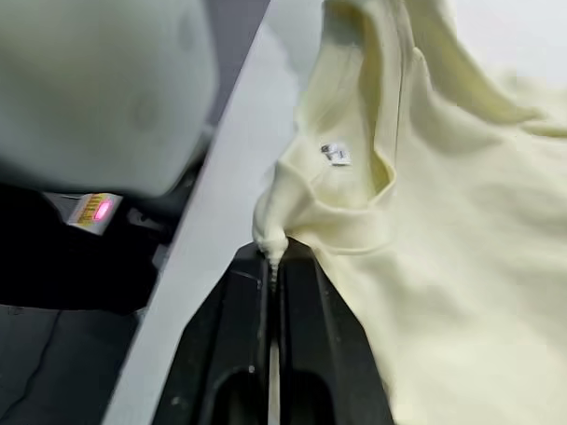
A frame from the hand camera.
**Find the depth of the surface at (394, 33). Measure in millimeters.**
Close to 179 millimeters.

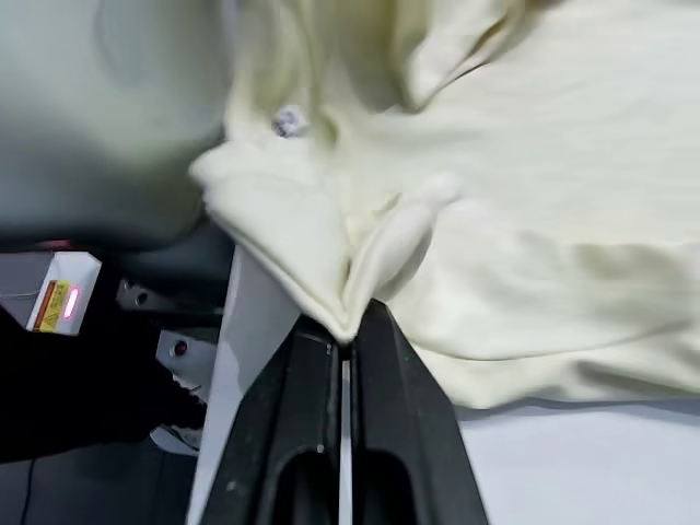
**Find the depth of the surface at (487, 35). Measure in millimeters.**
Close to 183 millimeters.

